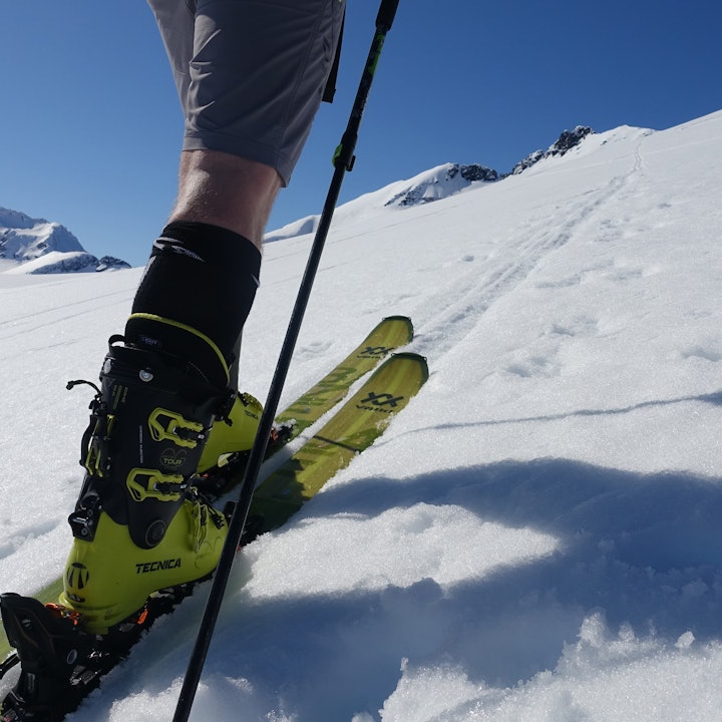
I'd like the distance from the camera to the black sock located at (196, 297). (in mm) Estimated at 711 mm.
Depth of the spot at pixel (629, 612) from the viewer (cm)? Somewhere near 60.0 cm.
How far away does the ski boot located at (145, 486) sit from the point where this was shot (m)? It's about 0.731 m away.
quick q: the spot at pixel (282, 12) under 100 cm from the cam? Yes.
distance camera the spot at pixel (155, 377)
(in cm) About 69.5 cm.
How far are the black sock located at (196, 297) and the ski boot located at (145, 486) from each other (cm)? I'd say 20.4 cm.
